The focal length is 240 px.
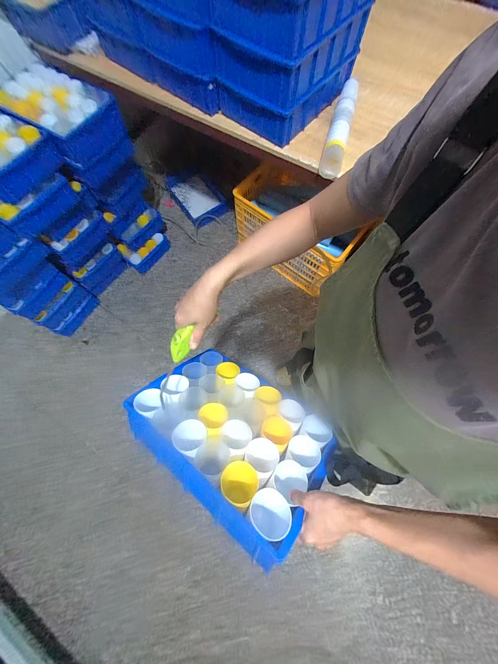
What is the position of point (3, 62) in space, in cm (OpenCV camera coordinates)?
(-83.2, -91.5, 78.3)

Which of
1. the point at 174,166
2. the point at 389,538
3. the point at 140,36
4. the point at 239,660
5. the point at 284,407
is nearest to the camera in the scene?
the point at 389,538

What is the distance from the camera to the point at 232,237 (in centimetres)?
152.3

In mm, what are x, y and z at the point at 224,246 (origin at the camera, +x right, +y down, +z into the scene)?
(-158, -556, 1498)

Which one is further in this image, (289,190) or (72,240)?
(289,190)

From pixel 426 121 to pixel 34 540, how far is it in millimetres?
1716

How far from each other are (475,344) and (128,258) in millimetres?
1485

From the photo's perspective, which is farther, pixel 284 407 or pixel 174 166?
pixel 174 166

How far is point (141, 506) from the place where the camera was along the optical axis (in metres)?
1.097

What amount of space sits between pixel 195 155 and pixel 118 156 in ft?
1.847

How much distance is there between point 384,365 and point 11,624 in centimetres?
161.8

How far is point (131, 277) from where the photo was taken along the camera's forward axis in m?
1.407

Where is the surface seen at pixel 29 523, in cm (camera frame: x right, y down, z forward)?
(-94.1, 81.6, 105.4)

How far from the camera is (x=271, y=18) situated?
1.541ft

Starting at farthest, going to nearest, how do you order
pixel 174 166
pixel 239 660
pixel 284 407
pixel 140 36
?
pixel 174 166 → pixel 239 660 → pixel 140 36 → pixel 284 407

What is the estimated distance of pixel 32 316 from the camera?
109.8 cm

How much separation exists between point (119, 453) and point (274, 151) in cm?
142.1

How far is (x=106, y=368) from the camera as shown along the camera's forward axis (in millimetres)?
1263

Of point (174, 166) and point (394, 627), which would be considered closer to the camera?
point (394, 627)

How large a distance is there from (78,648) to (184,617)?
390mm

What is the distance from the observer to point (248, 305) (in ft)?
4.579

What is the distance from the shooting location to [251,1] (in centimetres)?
47.2

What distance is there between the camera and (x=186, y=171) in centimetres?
150.2
